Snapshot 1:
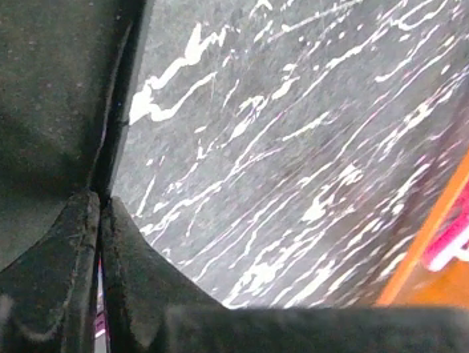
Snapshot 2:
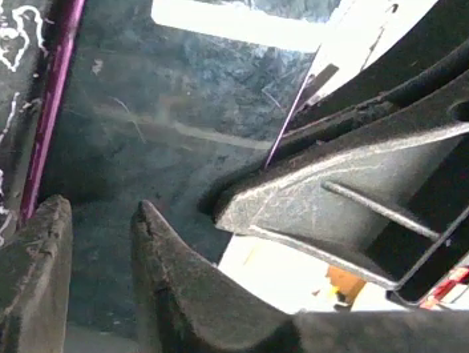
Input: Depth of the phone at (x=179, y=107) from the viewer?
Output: 14.8 centimeters
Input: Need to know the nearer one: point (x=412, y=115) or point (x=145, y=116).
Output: point (x=145, y=116)
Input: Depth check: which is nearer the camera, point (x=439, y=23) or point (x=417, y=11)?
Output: point (x=439, y=23)
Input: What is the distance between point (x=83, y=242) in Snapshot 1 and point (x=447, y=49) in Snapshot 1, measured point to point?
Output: 25.8 centimeters
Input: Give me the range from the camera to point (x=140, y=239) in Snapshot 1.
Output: 11.0 centimeters
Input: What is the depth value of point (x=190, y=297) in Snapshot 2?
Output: 8.5 centimeters
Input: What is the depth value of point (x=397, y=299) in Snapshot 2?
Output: 21.9 centimeters
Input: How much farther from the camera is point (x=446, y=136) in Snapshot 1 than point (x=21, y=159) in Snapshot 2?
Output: 28.6 centimeters
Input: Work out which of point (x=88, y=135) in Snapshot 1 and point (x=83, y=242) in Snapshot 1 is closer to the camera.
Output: point (x=83, y=242) in Snapshot 1
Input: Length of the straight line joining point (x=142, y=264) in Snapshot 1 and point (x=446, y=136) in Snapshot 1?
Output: 36.5 centimeters
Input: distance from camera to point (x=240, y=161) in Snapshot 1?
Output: 24.1 centimeters
